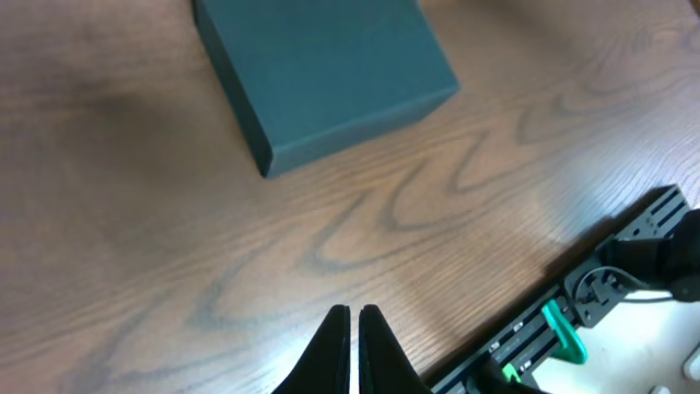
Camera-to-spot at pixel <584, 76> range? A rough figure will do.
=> Close to 55 cm.
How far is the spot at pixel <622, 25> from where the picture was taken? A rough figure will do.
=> Somewhere near 61 cm.
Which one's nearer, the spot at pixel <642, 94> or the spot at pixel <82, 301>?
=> That would be the spot at pixel <82, 301>.
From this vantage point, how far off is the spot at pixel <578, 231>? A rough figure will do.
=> I'd estimate 48 cm.
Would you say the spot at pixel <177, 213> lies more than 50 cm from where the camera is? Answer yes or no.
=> no
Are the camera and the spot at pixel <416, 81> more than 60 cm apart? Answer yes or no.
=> no
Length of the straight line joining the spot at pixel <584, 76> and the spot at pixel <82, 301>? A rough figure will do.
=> roughly 70 cm
